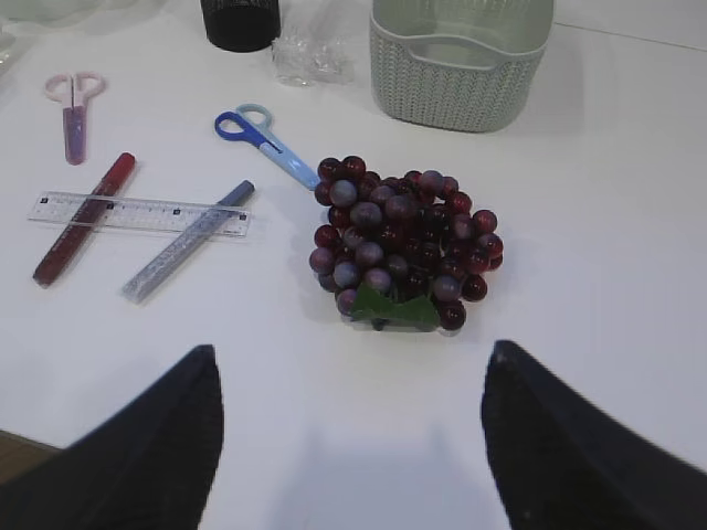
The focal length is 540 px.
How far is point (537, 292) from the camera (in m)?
0.40
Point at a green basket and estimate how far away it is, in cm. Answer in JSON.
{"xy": [458, 55], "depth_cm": 45.4}
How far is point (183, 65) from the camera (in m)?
0.55
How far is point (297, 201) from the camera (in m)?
0.44
